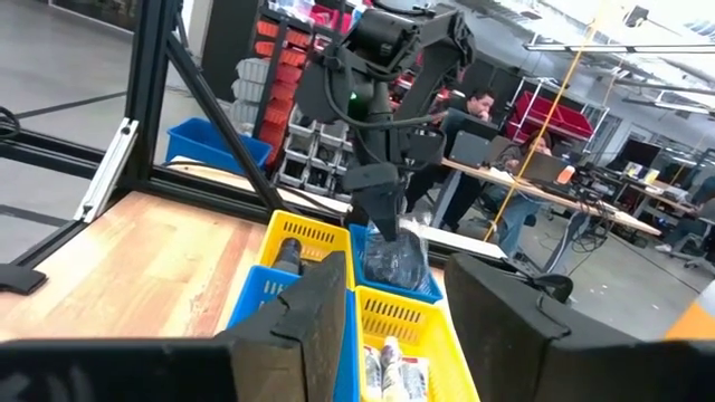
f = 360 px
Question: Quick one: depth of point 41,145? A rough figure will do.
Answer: 53 cm

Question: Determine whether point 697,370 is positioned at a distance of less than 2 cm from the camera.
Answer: Nope

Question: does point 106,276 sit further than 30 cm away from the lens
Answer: Yep

